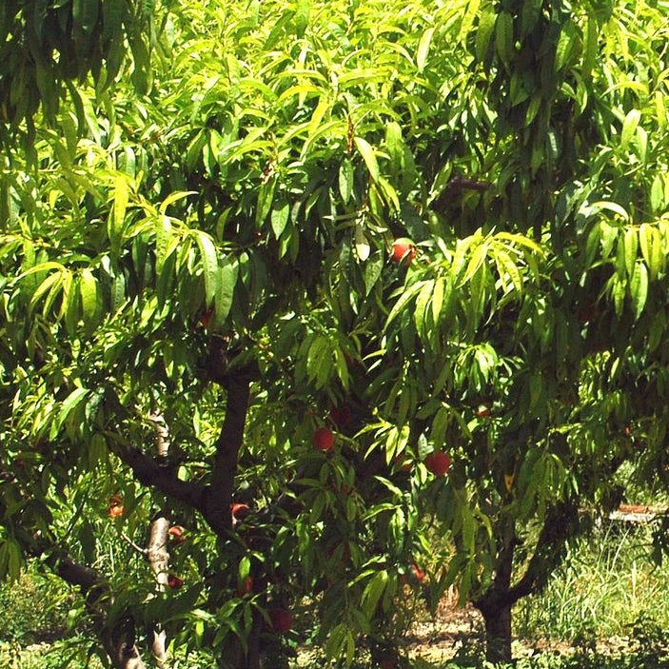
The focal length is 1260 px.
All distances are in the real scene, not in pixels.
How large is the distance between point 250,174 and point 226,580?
129 centimetres

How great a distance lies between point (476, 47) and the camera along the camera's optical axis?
2400mm

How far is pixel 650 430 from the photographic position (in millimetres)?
3840

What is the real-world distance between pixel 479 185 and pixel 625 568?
9.00 m

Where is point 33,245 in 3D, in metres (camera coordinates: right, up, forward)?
(-0.63, 0.19, 2.60)

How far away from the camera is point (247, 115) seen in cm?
263

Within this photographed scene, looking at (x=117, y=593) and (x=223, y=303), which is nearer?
(x=223, y=303)

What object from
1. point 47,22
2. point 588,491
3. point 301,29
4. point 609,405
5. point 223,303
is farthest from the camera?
point 588,491

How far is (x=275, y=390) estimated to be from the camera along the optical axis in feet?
10.9

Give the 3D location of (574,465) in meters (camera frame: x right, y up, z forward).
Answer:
(0.91, -0.50, 4.85)

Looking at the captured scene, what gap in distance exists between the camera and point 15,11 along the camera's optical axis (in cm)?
172

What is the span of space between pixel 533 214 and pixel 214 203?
68 cm

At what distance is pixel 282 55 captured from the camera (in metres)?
2.63

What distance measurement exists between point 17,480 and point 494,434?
1.21 meters

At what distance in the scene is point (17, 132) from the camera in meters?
1.88

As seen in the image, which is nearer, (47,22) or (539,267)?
(47,22)

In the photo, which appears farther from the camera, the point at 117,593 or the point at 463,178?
the point at 117,593

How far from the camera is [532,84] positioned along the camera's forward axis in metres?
2.42

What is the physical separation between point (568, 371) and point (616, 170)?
1.78 ft

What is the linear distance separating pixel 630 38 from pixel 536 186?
0.42m

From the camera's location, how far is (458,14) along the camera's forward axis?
97.1 inches

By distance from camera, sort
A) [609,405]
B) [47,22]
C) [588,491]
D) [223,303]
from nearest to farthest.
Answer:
[47,22], [223,303], [609,405], [588,491]

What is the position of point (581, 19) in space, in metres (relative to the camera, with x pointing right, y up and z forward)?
(0.47, 0.59, 2.43)
